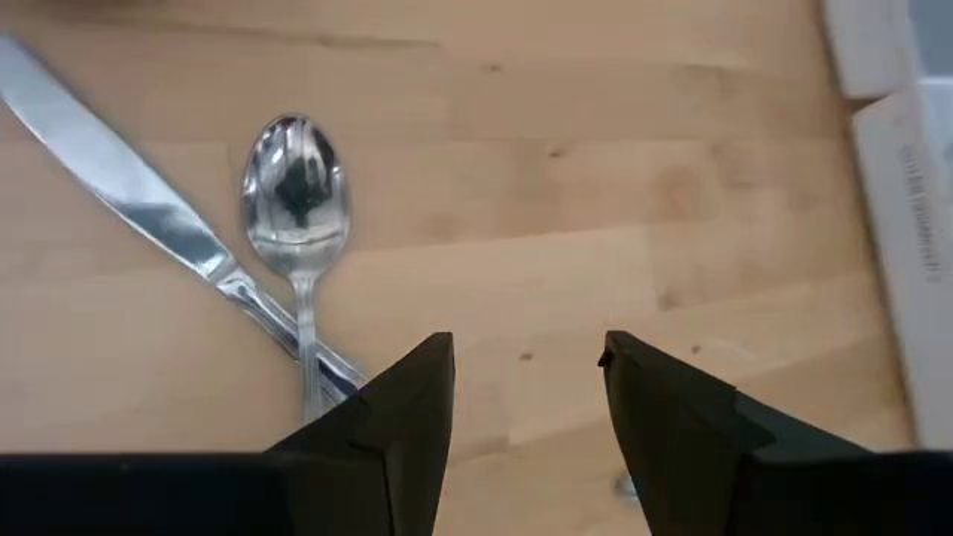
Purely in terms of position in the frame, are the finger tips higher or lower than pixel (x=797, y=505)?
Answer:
Higher.
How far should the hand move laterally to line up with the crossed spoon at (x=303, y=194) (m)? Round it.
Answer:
Left: 0.07 metres.
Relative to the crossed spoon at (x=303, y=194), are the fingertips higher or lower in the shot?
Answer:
Lower.
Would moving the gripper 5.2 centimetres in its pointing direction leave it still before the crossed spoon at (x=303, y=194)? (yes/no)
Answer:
Yes.
